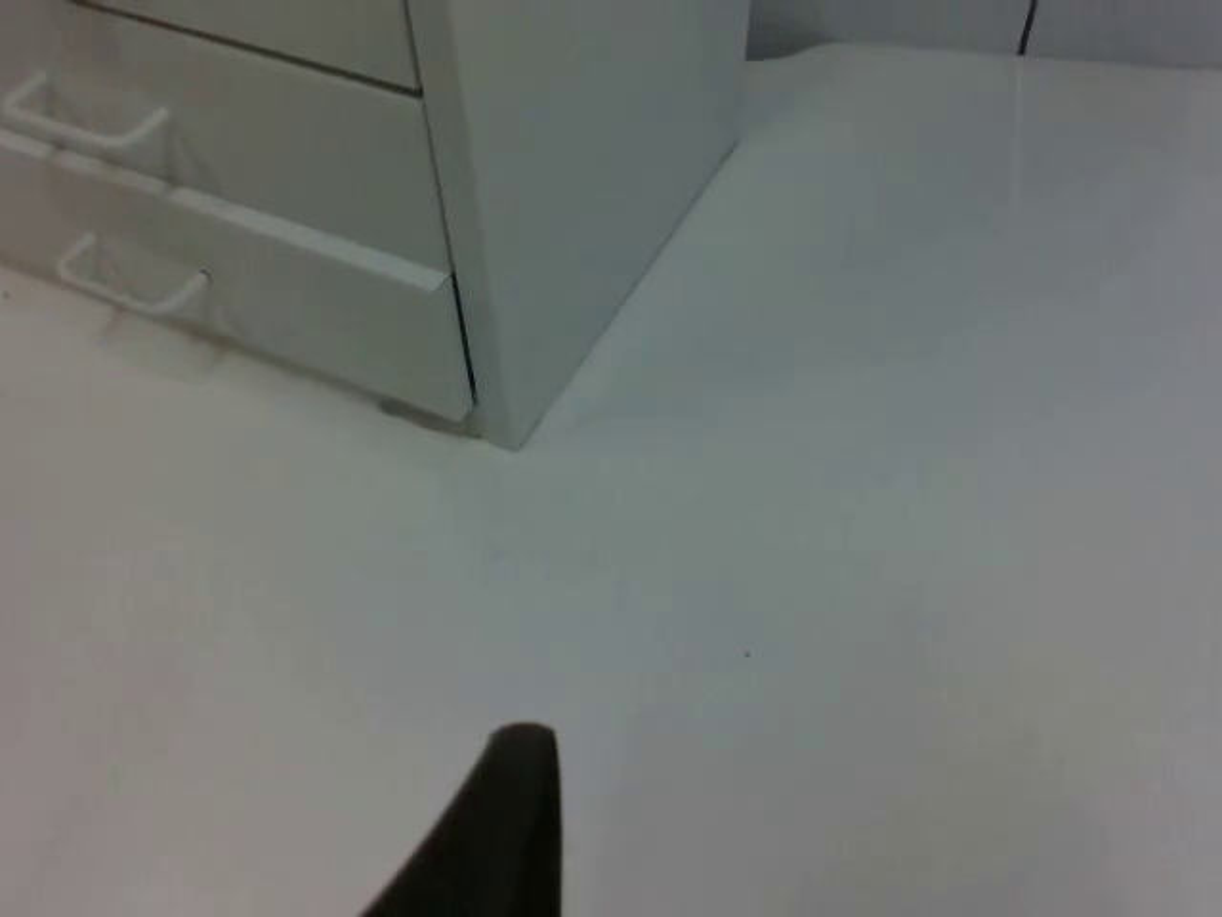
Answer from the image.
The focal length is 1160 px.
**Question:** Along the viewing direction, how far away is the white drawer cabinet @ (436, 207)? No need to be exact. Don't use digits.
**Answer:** Sixteen inches.

